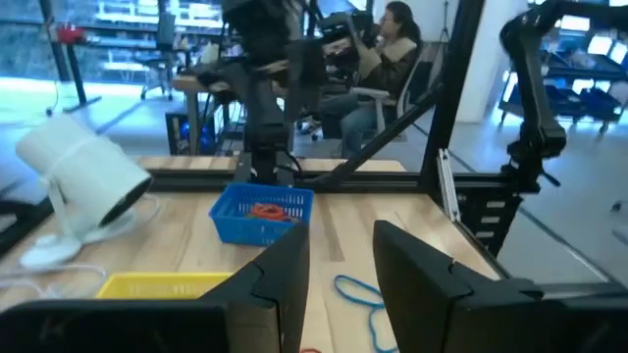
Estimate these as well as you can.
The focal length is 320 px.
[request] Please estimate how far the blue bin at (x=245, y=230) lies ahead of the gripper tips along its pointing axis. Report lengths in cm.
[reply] 33
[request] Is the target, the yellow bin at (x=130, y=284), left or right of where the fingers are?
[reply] left
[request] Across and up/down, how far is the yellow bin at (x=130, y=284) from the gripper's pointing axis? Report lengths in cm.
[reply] left 22; down 18
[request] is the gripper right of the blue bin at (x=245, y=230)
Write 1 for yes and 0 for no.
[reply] 1
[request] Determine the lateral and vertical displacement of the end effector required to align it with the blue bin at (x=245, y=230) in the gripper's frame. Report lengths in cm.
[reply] left 12; down 18
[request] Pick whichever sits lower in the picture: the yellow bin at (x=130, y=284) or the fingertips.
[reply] the yellow bin at (x=130, y=284)
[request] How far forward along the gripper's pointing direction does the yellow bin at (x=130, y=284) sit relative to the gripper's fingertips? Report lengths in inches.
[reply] 8
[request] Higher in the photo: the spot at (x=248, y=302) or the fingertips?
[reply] the fingertips
